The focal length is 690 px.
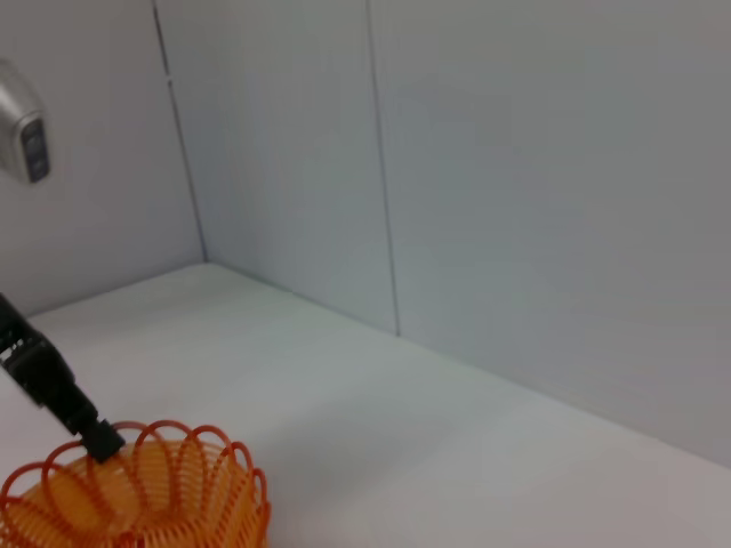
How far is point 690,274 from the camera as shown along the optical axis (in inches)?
15.53

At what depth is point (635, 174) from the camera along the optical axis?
398 mm

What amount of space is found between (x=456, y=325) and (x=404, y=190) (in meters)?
0.119

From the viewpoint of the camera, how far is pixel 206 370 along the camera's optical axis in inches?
24.63

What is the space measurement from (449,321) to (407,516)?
0.196 meters

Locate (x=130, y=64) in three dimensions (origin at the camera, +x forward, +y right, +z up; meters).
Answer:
(0.801, -0.278, 0.243)

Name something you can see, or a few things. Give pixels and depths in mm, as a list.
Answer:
- basket [173,502]: 404 mm

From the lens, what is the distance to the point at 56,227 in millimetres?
795

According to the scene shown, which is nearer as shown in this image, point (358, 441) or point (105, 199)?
point (358, 441)

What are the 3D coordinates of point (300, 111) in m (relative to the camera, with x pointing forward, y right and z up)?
(0.635, -0.066, 0.151)

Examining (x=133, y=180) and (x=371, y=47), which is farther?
(x=133, y=180)

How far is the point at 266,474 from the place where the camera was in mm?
469

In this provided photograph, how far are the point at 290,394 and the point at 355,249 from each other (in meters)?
0.154

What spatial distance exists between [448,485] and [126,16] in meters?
0.638

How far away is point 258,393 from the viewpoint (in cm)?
57.4

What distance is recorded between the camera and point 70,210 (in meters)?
0.801

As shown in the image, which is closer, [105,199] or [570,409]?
[570,409]

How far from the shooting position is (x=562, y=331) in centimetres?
48.2
